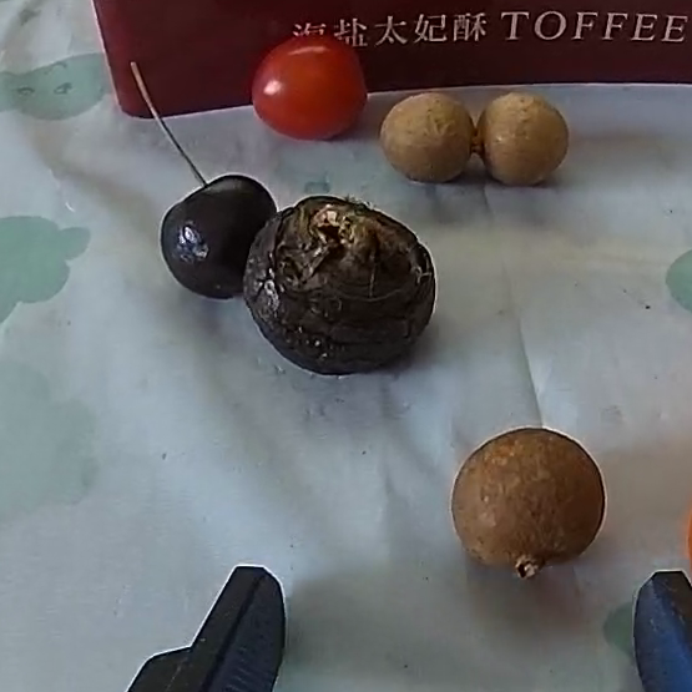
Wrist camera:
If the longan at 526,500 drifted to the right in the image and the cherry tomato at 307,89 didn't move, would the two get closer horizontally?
No.

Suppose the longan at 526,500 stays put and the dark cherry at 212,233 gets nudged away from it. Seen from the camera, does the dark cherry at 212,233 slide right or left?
Left.

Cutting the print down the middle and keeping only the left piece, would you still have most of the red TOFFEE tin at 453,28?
No.

